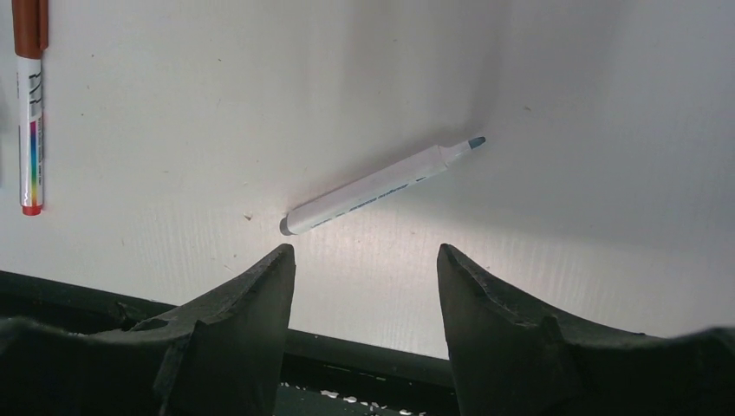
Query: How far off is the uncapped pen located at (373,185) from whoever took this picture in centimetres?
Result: about 18.3 cm
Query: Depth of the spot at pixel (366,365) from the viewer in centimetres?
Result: about 22.8 cm
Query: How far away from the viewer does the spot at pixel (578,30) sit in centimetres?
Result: about 15.0 cm
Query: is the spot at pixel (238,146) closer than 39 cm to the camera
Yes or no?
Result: yes
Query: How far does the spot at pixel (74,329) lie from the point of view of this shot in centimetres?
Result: about 27.4 cm
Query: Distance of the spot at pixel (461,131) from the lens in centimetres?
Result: about 17.2 cm
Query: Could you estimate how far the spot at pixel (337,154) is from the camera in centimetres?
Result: about 18.9 cm
